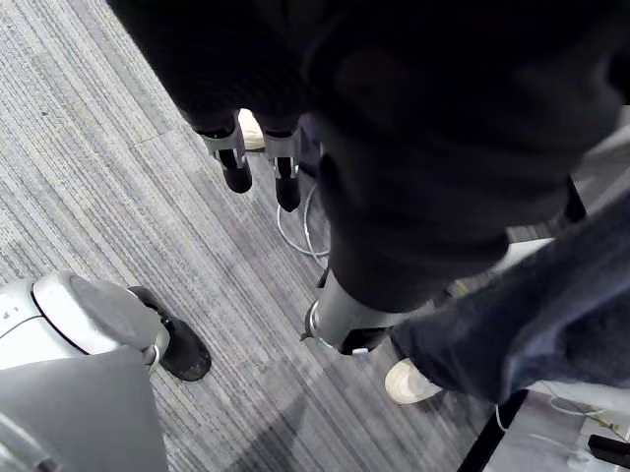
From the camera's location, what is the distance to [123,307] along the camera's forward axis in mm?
269

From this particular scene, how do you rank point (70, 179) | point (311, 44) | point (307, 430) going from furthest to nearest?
point (307, 430), point (70, 179), point (311, 44)

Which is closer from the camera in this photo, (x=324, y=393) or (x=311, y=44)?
(x=311, y=44)

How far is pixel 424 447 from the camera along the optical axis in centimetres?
73.9

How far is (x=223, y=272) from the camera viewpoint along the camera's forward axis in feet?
1.894

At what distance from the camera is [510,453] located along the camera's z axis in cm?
71.3

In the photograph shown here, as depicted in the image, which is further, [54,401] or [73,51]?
[73,51]

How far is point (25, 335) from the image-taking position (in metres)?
0.187

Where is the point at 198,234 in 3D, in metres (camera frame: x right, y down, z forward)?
(-0.236, -0.025, 0.558)

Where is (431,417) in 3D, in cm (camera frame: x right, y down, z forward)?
(27.3, 43.1, 76.1)

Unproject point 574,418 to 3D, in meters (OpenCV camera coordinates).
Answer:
(0.580, 0.396, 0.689)

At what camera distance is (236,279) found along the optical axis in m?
0.588

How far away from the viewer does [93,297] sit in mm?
230

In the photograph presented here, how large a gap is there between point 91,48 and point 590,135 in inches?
28.42

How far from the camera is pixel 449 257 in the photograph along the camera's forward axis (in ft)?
0.252

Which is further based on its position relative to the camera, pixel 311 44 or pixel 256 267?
pixel 256 267

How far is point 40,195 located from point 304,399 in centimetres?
58.9

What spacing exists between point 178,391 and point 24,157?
0.451 meters

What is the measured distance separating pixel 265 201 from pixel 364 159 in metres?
0.582

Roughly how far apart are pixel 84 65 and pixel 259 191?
35.8 cm

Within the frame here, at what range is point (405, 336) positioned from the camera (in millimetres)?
709

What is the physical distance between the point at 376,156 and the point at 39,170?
0.618 meters

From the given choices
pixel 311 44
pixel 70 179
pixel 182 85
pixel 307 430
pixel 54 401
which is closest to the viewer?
pixel 311 44
